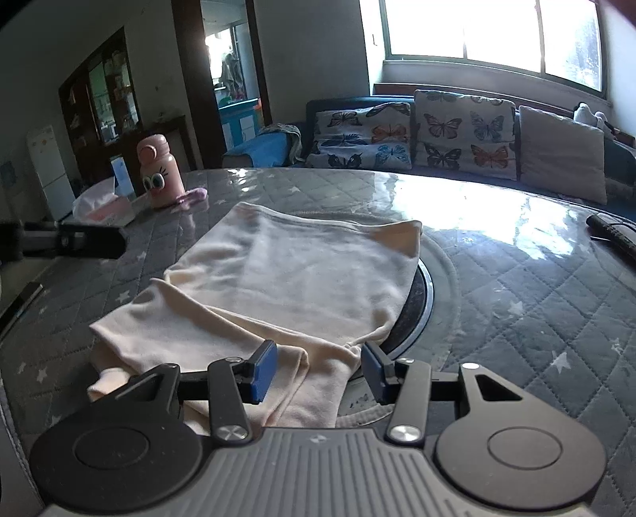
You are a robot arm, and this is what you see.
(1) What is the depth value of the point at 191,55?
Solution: Estimated at 190.0 cm.
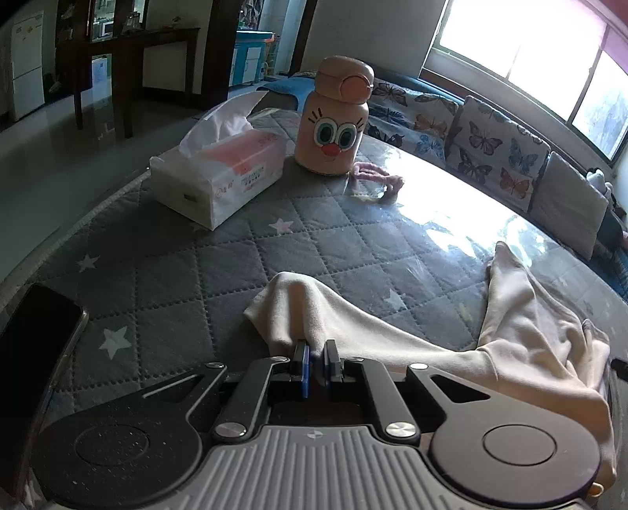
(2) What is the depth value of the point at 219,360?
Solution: Estimated at 17.9 cm.
